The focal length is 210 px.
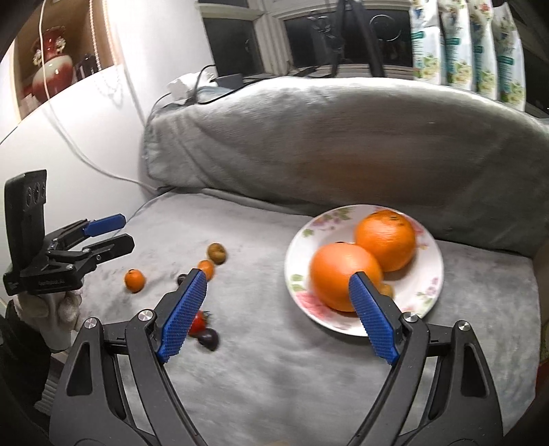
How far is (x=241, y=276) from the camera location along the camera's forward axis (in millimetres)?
263

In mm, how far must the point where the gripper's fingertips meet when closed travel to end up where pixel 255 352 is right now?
115

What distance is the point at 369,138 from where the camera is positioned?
0.667 ft

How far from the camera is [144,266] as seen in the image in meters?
0.310

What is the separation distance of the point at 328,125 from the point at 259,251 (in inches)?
7.31

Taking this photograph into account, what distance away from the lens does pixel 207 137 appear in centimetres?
32.5

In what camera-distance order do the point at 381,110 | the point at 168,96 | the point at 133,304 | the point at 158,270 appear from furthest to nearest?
1. the point at 168,96
2. the point at 158,270
3. the point at 133,304
4. the point at 381,110

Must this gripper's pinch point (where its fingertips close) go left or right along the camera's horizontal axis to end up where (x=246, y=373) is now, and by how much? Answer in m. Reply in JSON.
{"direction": "left", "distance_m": 0.030}

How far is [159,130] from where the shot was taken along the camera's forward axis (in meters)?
0.408

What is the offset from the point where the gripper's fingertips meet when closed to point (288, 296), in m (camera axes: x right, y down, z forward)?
(0.012, 0.054, 0.098)

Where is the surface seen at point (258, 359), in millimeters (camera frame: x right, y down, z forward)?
(-17, 141, 174)

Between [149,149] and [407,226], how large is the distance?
529mm

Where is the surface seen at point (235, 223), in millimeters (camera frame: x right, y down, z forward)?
(-68, 11, 348)

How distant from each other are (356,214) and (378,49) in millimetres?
244

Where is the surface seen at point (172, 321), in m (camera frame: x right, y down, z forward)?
(-0.041, 0.042, 0.069)

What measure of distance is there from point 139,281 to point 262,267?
198 mm

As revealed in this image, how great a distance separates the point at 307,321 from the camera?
0.653ft

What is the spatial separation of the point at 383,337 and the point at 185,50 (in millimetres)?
740

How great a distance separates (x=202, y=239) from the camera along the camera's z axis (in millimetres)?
335

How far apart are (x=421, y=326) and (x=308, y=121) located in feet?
0.733

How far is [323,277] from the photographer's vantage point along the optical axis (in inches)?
7.00

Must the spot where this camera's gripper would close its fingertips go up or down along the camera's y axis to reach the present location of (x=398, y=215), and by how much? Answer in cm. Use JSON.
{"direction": "up", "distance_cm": 3.8}

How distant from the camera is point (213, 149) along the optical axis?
1.085 ft

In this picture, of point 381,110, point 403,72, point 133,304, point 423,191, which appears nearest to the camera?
point 381,110

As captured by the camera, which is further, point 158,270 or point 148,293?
point 158,270

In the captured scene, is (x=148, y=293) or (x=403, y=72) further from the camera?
(x=403, y=72)

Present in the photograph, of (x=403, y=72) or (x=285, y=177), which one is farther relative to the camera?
(x=403, y=72)
